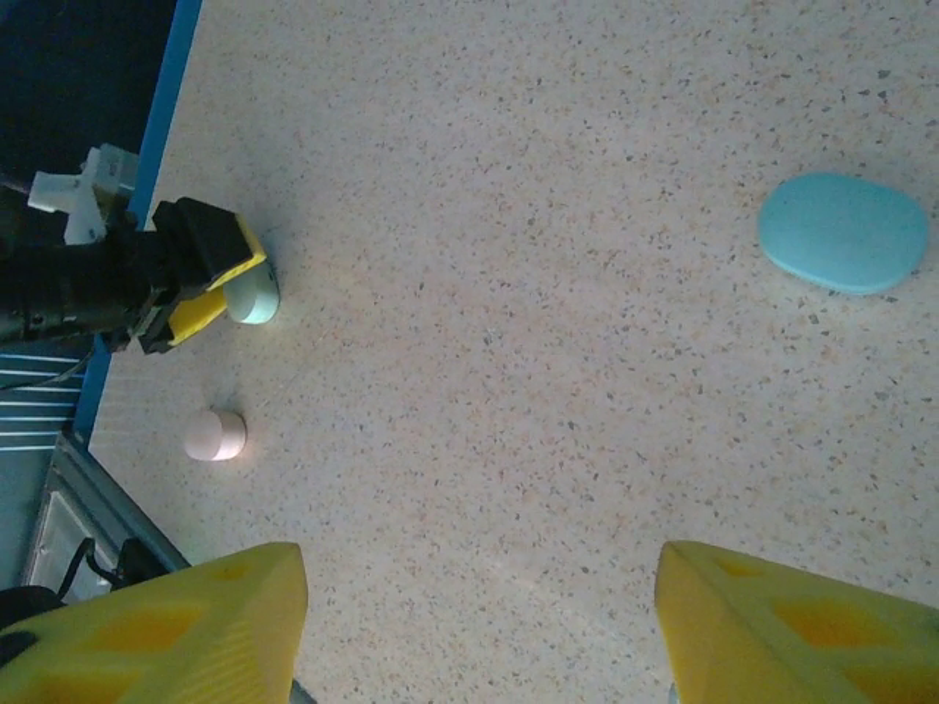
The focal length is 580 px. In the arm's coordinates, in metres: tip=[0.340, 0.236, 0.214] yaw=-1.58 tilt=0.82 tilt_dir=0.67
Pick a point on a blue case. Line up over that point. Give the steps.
Blue case: pixel (845, 233)
Going straight down, the gripper lands at: (726, 485)
Gap right in the image: about 0.055 m
Gap up in the image: about 0.099 m
Image right, in the arm's axes = (cos(yaw), sin(yaw)) = (cos(-1.58), sin(-1.58)) = (-0.009, -1.000)
Image up, in the arm's axes = (-sin(yaw), cos(yaw)) = (1.000, -0.009)
Move = gap right * image right + gap up * image up = 0.055 * (-0.009, -1.000) + 0.099 * (1.000, -0.009) = (0.099, -0.056) m
New position = tip + move = (0.340, 0.236) + (0.099, -0.056) = (0.439, 0.180) m
Length of the move = sqrt(0.099^2 + (-0.056)^2) = 0.114 m
Already lined up (within 0.02 m)? 0.114 >= 0.02, so no
